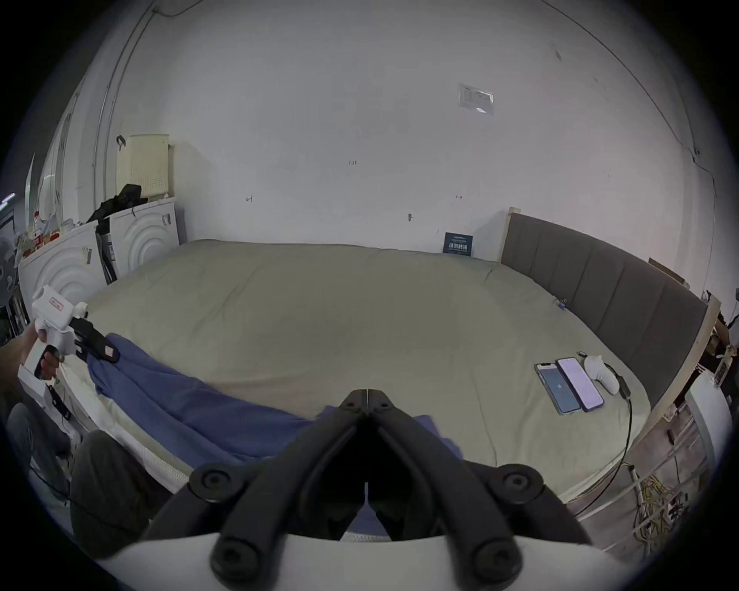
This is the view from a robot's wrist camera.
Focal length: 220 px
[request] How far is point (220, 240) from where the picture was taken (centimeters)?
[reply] 117.8 centimeters
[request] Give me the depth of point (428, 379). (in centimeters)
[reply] 36.7 centimeters
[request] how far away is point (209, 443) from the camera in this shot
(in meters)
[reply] 0.180 meters
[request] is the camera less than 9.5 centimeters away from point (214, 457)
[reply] no
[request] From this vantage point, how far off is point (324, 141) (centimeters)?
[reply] 98.0 centimeters
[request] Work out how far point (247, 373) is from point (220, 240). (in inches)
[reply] 48.6 inches
